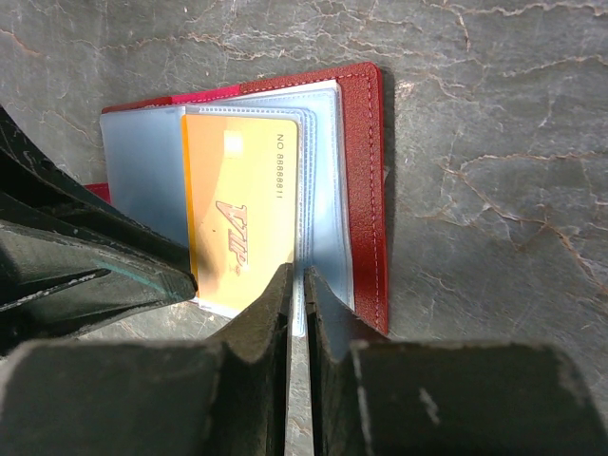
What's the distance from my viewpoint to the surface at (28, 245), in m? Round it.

0.14 m

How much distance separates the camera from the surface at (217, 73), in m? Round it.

0.16 m

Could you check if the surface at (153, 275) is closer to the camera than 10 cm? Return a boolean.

False

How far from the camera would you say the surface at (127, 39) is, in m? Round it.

0.19 m

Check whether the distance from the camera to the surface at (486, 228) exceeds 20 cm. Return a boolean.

False

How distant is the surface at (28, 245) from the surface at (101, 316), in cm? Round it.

4 cm

